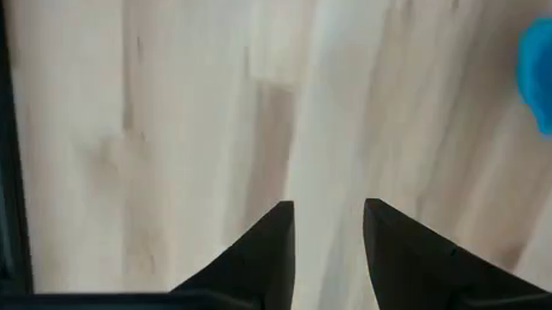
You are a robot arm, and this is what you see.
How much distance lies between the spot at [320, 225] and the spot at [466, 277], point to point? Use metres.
Measured in 3D, the distance from the spot at [320, 225] to the spot at [466, 277] is 0.230 metres.

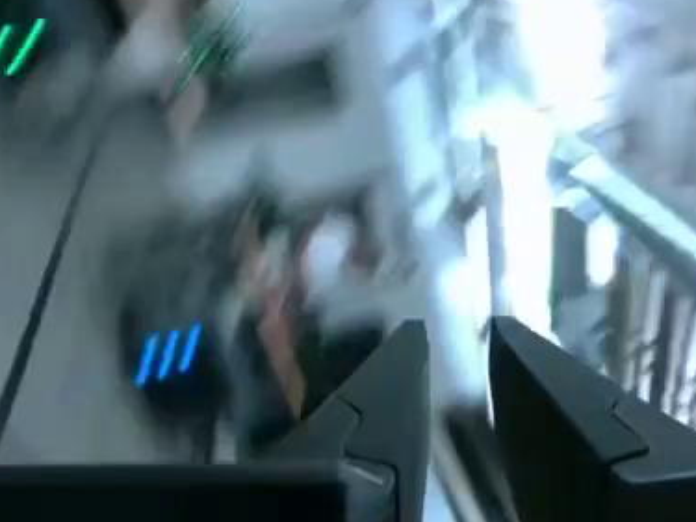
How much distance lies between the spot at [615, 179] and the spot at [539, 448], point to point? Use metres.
Measured in 3D, the distance from the spot at [615, 179] to the spot at [539, 448] is 1.665 metres.

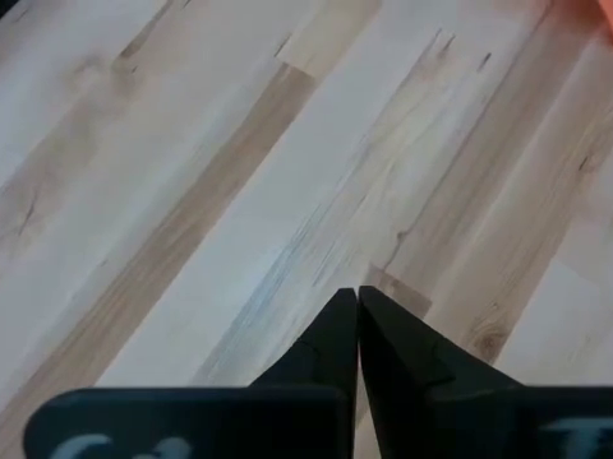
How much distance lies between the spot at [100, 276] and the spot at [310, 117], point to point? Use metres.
Measured in 3D, the distance from the spot at [100, 276] to the spot at [310, 117] is 0.161 metres.

